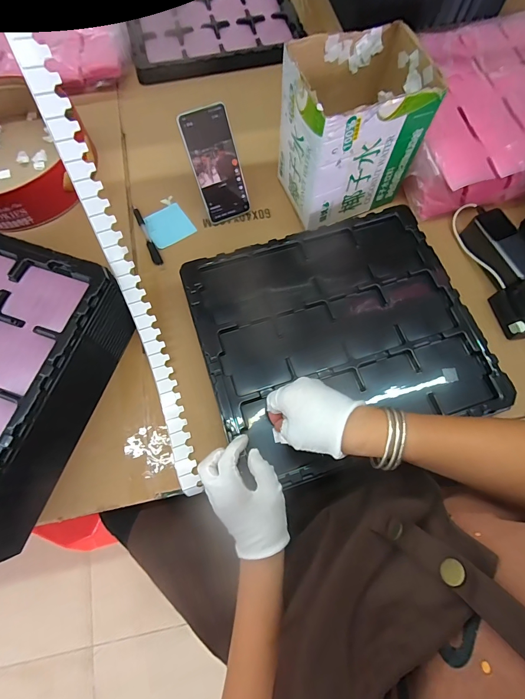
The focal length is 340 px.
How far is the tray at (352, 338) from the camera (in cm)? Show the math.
Opposite edges: (213, 391), (467, 306)
Physical size across the line of sight ≈ 37.5 cm
Size in the image = √((467 − 213)² + (391 − 306)²) = 268 px
Distance from the camera = focal length × physical size ÷ size in the image = 340 × 37.5 ÷ 268 = 47.6 cm
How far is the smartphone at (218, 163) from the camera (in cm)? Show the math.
Opposite edges: (199, 109), (232, 219)
Physical size across the line of sight ≈ 18.9 cm
Size in the image = √((232 − 199)² + (219 − 109)²) = 115 px
Distance from the camera = focal length × physical size ÷ size in the image = 340 × 18.9 ÷ 115 = 55.9 cm
